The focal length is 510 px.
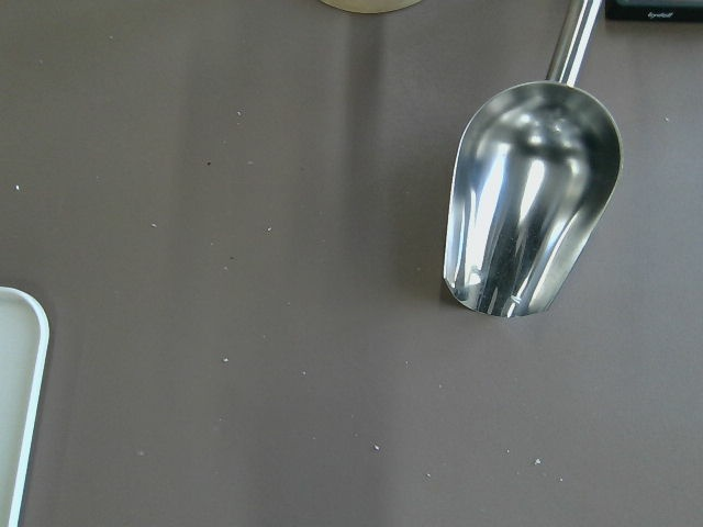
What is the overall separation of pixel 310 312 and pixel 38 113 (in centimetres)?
26.4

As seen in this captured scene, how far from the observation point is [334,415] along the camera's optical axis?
1.112ft

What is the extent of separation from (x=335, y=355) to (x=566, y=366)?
0.151 meters

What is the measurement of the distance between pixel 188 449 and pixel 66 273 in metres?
0.156

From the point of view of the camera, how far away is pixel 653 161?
0.342 m

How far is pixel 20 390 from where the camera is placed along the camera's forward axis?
0.359 meters

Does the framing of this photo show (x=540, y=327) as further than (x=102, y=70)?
No

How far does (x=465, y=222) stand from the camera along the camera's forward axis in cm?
32.3

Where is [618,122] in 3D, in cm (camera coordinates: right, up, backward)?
(18.2, 9.6, -34.8)

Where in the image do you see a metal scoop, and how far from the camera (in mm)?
[532,197], 323 mm

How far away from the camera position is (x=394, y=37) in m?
0.373

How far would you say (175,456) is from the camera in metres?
0.345

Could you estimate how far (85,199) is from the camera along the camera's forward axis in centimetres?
37.8

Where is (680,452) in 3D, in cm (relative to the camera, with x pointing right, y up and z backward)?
(20.4, -11.9, -31.6)

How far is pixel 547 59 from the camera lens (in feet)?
1.179

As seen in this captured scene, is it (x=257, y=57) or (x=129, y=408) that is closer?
(x=129, y=408)

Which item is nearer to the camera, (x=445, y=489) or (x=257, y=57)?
(x=445, y=489)

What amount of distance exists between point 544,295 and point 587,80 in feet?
0.523
